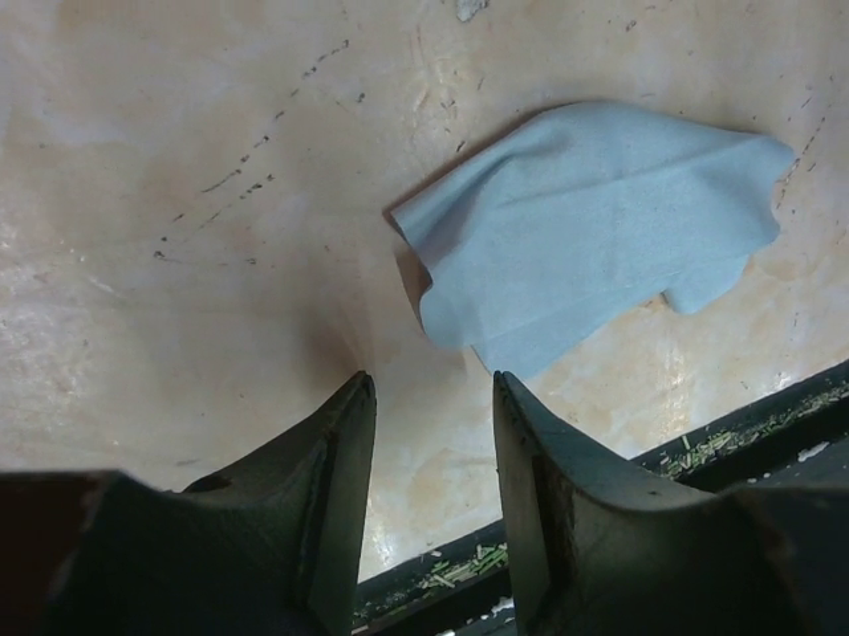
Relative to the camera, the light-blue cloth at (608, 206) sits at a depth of 0.156 m.
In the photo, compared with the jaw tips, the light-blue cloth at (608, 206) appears higher.
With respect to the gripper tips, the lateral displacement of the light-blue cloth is 0.052 m to the right.
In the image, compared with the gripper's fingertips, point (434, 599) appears lower.
